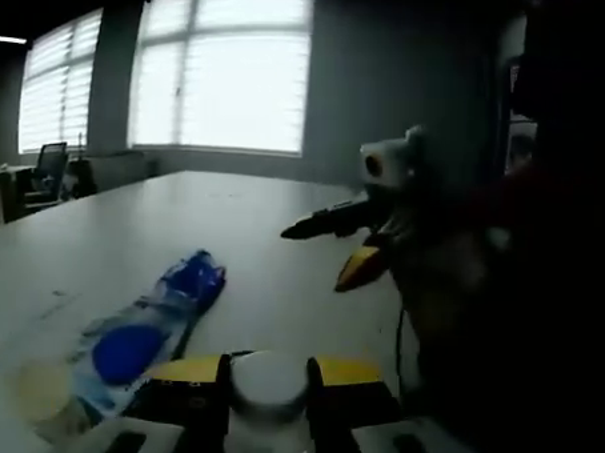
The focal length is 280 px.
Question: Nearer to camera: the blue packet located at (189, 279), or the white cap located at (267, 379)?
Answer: white cap

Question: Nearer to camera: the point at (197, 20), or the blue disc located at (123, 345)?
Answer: blue disc located at (123, 345)

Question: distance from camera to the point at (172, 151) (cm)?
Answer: 230.9

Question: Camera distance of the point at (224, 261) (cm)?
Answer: 54.0

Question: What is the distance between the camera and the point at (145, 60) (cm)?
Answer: 210.1

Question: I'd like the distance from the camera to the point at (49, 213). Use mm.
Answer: 683

